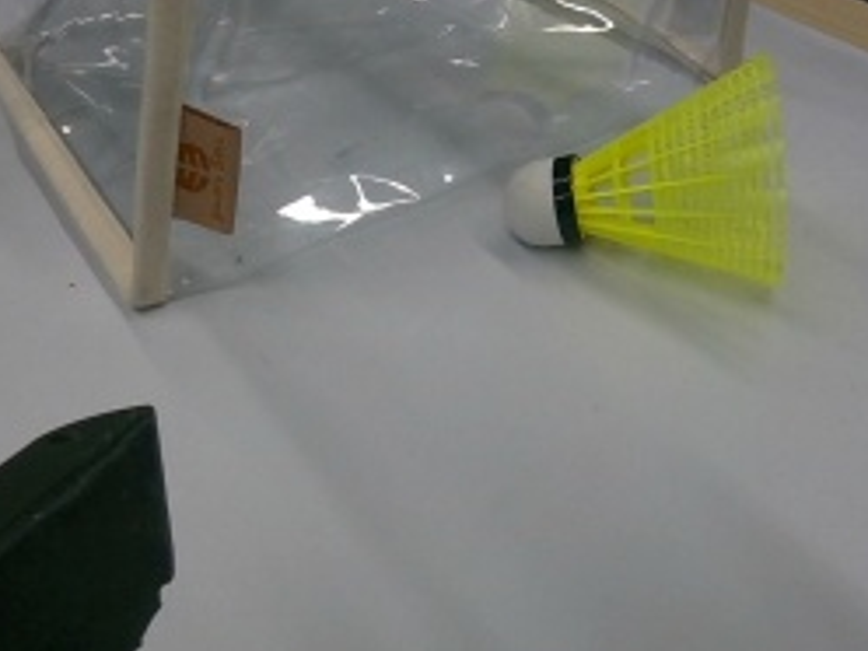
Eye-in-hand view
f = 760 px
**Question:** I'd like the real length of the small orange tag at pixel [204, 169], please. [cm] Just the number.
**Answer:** 3.1

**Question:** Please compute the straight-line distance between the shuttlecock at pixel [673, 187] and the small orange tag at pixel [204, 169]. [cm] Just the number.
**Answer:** 12.8

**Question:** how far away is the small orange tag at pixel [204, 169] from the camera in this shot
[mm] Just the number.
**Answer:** 204

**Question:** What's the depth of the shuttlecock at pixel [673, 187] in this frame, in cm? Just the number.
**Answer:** 20.9

